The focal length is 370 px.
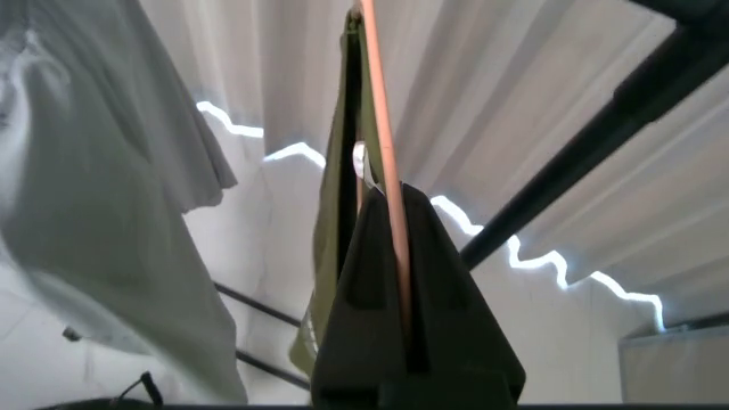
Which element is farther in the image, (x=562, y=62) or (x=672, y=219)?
(x=672, y=219)

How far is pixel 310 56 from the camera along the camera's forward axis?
1007 mm

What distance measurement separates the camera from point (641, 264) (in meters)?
1.15

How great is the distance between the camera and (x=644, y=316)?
4.423 feet

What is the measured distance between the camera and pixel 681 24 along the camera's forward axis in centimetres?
15.8

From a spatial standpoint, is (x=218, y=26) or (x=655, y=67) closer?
(x=655, y=67)

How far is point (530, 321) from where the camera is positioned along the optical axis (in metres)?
1.28

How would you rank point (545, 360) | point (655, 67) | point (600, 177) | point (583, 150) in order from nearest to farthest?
point (655, 67) < point (583, 150) < point (600, 177) < point (545, 360)

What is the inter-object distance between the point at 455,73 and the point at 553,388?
1036 millimetres

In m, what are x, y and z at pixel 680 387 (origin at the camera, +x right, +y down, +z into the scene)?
(0.959, 0.553, 1.093)

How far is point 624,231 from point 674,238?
119 mm

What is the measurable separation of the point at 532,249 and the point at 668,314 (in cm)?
50.9

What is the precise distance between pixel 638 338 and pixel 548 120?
932 mm

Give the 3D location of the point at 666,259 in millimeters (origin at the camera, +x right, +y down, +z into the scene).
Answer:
(914, 164, 1089)

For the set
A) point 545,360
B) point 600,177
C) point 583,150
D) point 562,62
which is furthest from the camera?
point 545,360

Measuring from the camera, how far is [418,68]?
925 mm

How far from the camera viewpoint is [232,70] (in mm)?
1182

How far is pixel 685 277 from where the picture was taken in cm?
112.0

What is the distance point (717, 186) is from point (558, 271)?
1.907 feet

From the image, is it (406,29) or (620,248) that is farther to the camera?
(620,248)

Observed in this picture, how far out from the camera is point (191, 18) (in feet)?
3.53

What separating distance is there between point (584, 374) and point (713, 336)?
0.37m

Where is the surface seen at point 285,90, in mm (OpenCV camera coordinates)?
(-237, -352, 1133)
